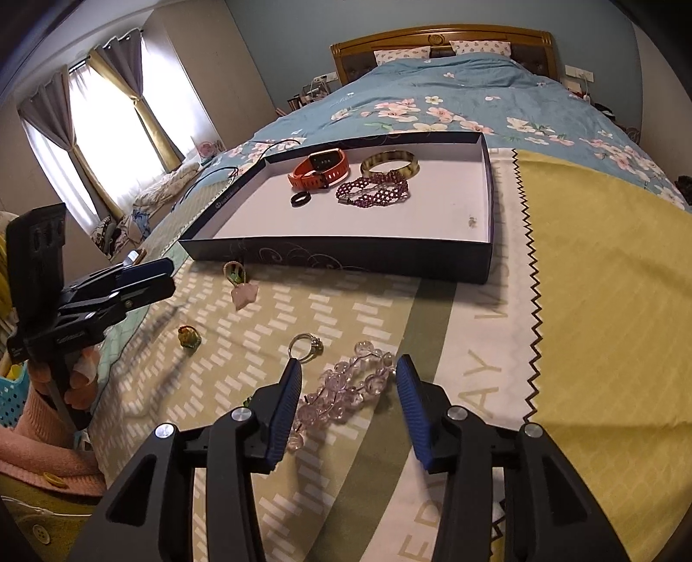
Input: Depth reading at the surface at (200, 130)? Tell me briefly.
Output: Close to 193.3 centimetres.
Input: What's the depth to the surface at (235, 138)? Tell me briefly.
Output: That's 210.0 centimetres.
Input: Is the camera more than 100 centimetres away from the surface at (527, 126)? Reply YES or NO.
Output: NO.
Input: Depth of the surface at (344, 489) from the viewer? Tell me briefly.
Output: It's roughly 9.9 centimetres from the lens.
Input: Checking: how far is the surface at (380, 241) from my camera right now? Tell me briefly.
Output: 14.9 centimetres.
Input: From where this photo was taken, how far away is the surface at (171, 254)? Tell me briefly.
Output: Approximately 31.3 centimetres.
Input: How far is the surface at (282, 201) from me, looking through this camera? Tell me briefly.
Output: The camera is 28.4 centimetres from the surface at (282, 201).
Input: Distance between the surface at (282, 201) and the surface at (235, 138) please
Tell me briefly.
Output: approx 255.3 centimetres
